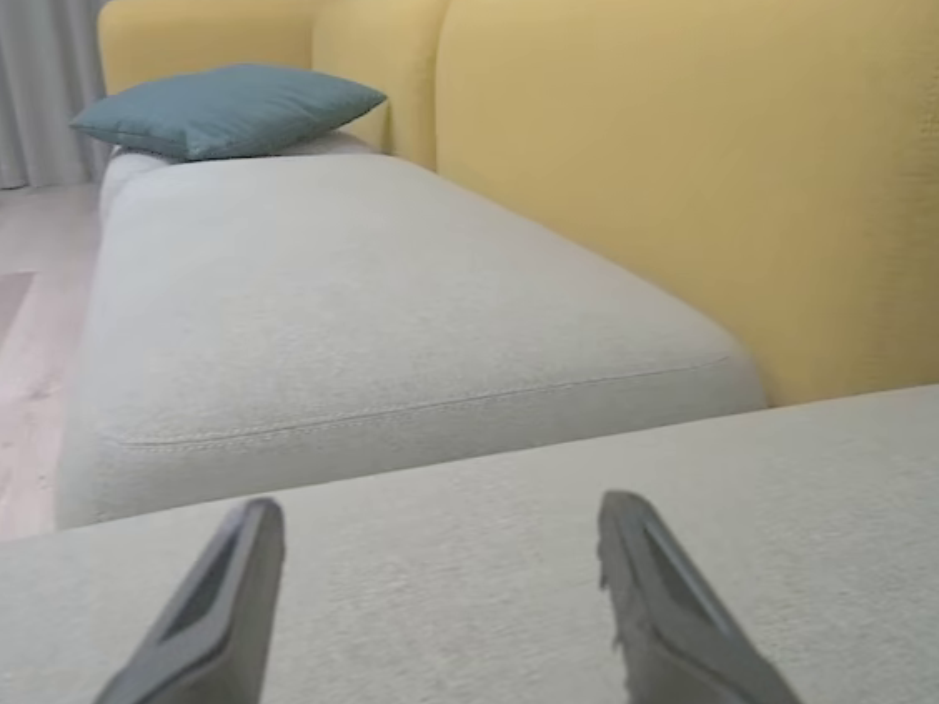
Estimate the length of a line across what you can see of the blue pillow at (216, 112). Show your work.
Physical span ≈ 64.6 cm
Edges: (72, 126), (384, 97)
Span in pixels = √((384 - 72)² + (126 - 97)²) = 313 px
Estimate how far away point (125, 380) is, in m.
0.600
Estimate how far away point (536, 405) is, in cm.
60.2
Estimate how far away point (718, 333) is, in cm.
69.8
